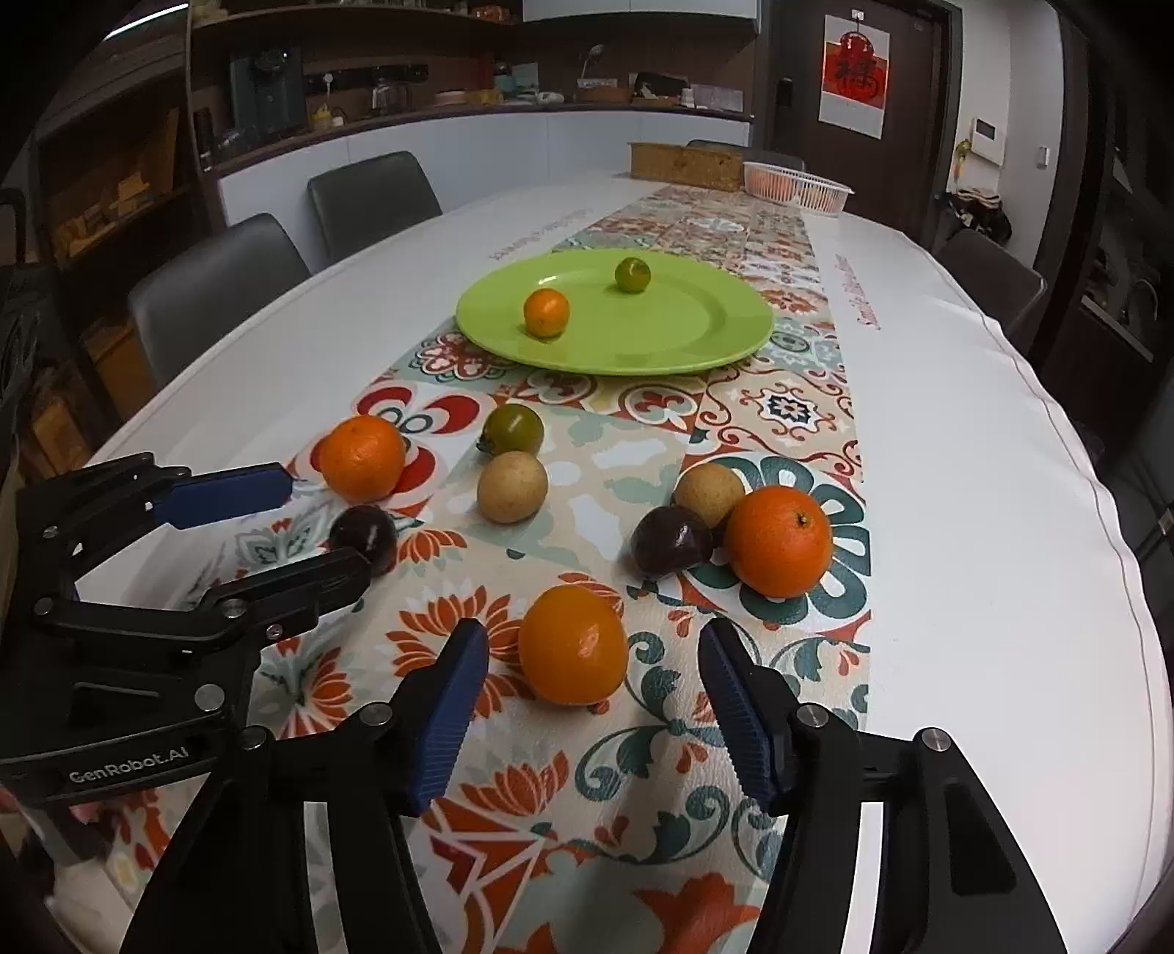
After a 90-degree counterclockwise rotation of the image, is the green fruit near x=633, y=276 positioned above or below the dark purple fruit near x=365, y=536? Above
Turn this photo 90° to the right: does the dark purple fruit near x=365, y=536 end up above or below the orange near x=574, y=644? Above
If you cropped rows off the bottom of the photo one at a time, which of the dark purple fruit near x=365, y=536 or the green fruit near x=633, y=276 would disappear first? The dark purple fruit
